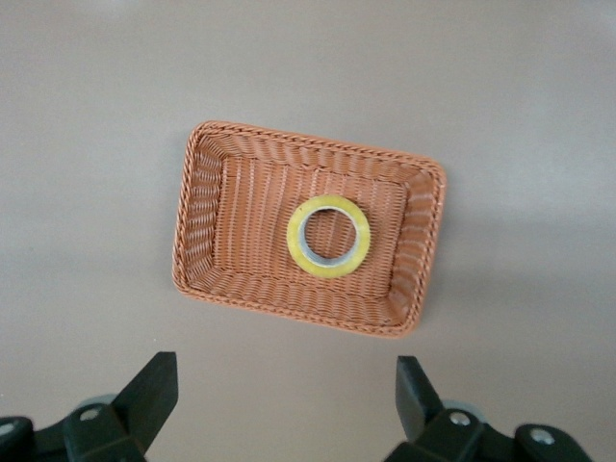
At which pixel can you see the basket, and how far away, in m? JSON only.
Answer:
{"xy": [202, 217], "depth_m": 0.539}

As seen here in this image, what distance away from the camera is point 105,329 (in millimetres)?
600

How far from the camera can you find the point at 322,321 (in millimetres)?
513

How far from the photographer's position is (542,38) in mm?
503

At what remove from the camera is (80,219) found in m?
0.583

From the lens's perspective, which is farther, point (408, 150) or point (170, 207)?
point (170, 207)

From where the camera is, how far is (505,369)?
1.825 feet

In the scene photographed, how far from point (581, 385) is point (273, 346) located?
0.464m

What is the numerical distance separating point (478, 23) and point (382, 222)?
30.2 centimetres

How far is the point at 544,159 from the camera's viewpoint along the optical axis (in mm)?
520

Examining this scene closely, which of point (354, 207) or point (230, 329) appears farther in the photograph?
point (230, 329)

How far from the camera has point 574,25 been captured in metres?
0.498

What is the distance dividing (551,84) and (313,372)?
53.9 centimetres

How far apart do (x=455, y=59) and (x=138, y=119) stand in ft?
1.538

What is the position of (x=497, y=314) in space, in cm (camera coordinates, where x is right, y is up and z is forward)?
(27.5, -11.7, 54.9)

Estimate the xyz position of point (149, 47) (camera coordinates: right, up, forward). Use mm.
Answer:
(-238, 277, 546)

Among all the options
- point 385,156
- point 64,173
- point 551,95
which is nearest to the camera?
point 385,156

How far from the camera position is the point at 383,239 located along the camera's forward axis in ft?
1.788
